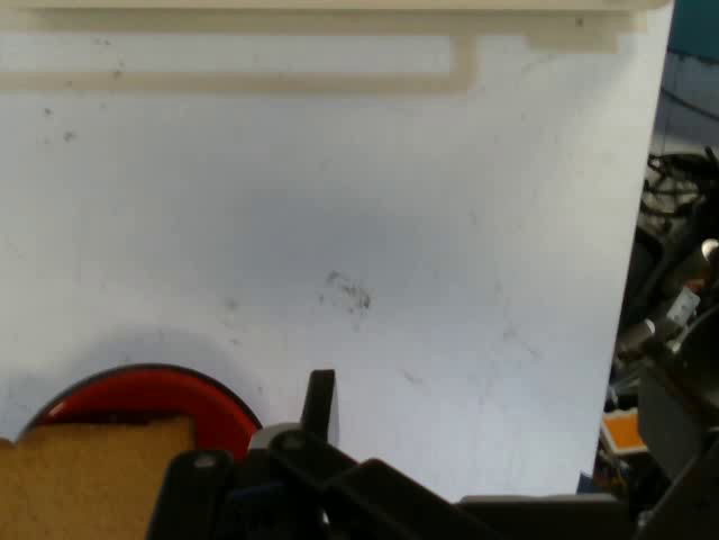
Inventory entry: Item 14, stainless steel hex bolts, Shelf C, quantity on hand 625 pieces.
1. does point (494, 378) exceed 0.2 m in distance from the camera
Answer in JSON.
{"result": true}
2. camera to point (317, 358) distance pls
I need it in m. No need to be exact. Answer in JSON.
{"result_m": 0.43}
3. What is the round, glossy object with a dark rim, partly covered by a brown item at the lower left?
A red bowl
4. Identify whichever of the red bowl at (152, 394) and point (442, 116) lies farther from the camera. Answer in JSON.
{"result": "point (442, 116)"}
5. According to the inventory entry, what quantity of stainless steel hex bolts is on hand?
625 pieces
6. Camera-to-spot at (90, 478) range? I need it in m. No need to be exact. Answer in JSON.
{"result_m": 0.38}
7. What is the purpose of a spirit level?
A spirit level is used to check whether a surface is perfectly horizontal or vertical.
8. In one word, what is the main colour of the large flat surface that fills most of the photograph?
White
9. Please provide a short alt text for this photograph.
A black gripper reaches over a scuffed tabletop beside a round container, with clutter visible to the right.
